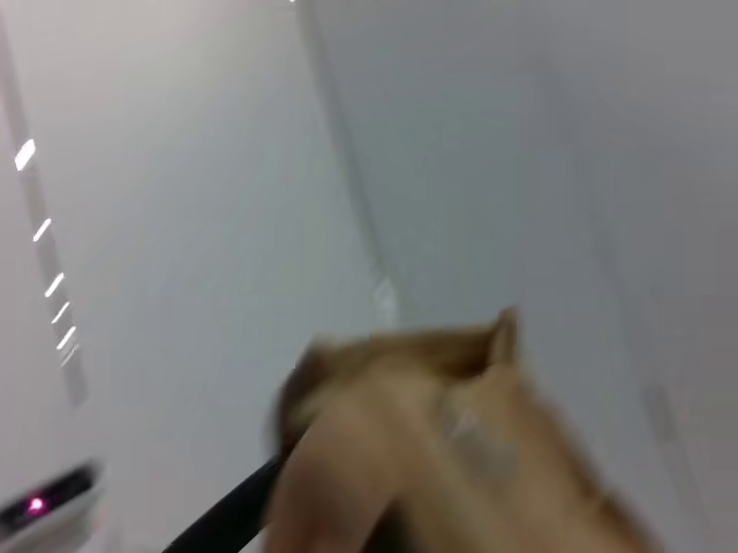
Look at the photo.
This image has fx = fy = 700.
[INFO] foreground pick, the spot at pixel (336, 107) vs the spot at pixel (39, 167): the spot at pixel (39, 167)
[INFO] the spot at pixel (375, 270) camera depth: 89 cm
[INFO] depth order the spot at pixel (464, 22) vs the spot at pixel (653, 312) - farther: the spot at pixel (464, 22)
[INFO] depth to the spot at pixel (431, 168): 80 cm
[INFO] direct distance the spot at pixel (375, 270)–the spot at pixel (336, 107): 22 cm
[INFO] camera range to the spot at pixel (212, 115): 76 cm
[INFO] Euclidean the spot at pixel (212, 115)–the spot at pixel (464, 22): 28 cm
